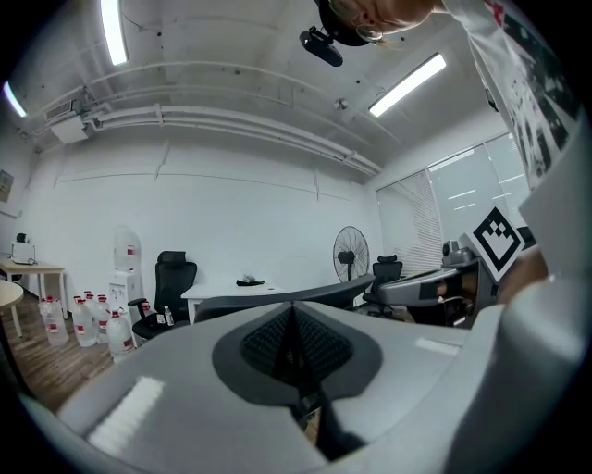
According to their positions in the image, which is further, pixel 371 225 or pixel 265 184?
pixel 371 225

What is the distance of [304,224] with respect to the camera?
2235mm

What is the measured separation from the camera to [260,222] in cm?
192.8

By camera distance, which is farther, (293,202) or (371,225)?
(371,225)

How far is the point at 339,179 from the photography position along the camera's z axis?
111.75 inches

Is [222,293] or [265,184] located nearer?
[222,293]

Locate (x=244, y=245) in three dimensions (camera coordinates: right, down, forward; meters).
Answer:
(-0.637, 0.149, 1.783)

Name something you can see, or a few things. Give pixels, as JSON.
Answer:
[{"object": "backrest", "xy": [342, 292]}]

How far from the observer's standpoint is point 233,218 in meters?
1.777

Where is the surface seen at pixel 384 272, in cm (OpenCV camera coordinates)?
(165.6, 68.9, 219.6)

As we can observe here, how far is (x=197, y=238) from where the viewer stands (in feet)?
5.050

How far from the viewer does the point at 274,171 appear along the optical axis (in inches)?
85.84

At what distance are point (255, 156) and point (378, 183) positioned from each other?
267.1 cm

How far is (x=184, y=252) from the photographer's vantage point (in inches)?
51.90

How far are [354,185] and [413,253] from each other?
194.2 centimetres

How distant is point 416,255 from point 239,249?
2.975 m

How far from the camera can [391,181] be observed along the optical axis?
96.67 inches

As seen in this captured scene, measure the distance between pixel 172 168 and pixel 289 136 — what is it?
1774 millimetres
